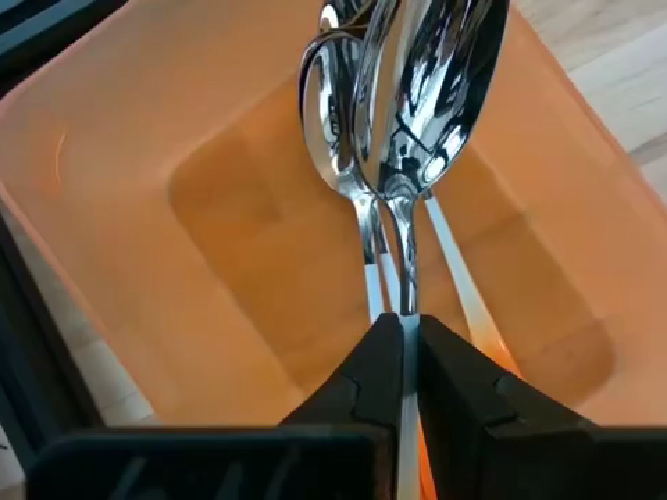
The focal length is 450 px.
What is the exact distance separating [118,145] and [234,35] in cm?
6.3

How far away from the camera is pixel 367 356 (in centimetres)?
8.0

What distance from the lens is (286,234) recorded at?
176mm

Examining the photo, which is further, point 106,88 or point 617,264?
point 106,88

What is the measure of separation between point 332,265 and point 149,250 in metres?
0.07

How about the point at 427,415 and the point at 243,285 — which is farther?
the point at 243,285

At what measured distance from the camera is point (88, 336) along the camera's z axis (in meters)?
0.19

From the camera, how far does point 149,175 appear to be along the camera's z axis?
0.18 meters

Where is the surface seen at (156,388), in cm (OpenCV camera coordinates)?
(-7.0, 5.5, 18.4)

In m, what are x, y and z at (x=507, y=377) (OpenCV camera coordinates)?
(0.028, 0.020, 0.070)

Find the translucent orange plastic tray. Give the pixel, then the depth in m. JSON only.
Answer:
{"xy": [86, 195], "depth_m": 0.186}

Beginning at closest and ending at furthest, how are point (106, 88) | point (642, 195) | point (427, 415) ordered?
point (427, 415), point (642, 195), point (106, 88)

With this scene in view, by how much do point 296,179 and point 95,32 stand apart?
0.09 m

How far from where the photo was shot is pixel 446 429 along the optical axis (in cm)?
7.3

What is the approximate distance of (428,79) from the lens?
9.3 cm

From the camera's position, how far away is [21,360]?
17.0 centimetres

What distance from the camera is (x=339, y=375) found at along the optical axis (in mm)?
73

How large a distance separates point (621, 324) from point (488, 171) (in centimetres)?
7.6
